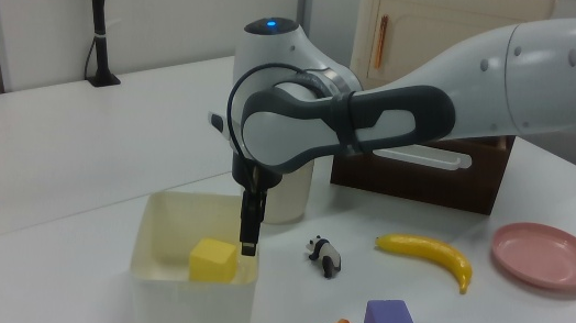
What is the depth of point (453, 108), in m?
0.664
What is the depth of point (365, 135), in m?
0.705
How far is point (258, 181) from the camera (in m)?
0.943
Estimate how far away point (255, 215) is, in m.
0.940
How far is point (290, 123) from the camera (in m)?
0.737
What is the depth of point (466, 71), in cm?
65.7
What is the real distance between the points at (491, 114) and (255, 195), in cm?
39.2
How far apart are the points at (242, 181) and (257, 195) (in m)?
0.029
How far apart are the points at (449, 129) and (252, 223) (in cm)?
35.9
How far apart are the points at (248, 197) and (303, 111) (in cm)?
25.8
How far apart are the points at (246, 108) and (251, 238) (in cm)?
24.8
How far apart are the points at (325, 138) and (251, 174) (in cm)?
23.0
